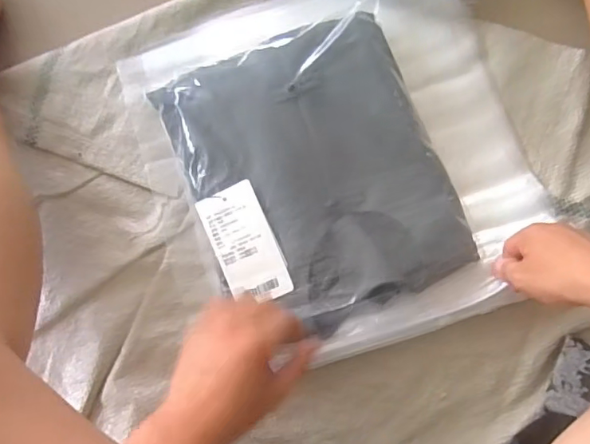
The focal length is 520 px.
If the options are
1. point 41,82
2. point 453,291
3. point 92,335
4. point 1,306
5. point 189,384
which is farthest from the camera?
point 41,82

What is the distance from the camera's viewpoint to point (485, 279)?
1.721ft

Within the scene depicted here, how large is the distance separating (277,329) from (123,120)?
341mm

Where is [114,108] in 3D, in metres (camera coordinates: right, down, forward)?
(-0.211, -0.133, 0.654)

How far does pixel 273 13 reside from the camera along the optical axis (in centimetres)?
65.1

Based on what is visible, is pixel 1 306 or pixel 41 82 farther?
pixel 41 82

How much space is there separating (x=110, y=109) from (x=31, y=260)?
209 millimetres

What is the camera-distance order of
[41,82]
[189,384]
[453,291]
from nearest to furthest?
[189,384]
[453,291]
[41,82]

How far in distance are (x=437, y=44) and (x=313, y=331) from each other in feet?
1.206

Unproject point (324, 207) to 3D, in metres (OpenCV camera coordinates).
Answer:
(0.032, -0.015, 0.545)

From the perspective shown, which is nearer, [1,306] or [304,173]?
[1,306]

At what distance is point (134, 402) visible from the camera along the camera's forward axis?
56.8 cm

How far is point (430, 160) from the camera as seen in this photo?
543 mm

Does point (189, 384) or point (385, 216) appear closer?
point (189, 384)

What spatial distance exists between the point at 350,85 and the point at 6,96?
41.2 cm

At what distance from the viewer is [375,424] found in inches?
21.53

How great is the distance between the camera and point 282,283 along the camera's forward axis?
0.537 metres

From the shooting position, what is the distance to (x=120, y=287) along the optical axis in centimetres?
60.5

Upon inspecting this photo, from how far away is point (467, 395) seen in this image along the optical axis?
1.796 feet

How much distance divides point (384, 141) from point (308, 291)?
175 mm

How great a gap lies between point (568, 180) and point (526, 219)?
80mm

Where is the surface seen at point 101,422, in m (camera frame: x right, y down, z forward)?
(-0.205, 0.214, 0.574)

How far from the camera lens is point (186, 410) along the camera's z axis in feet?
1.334
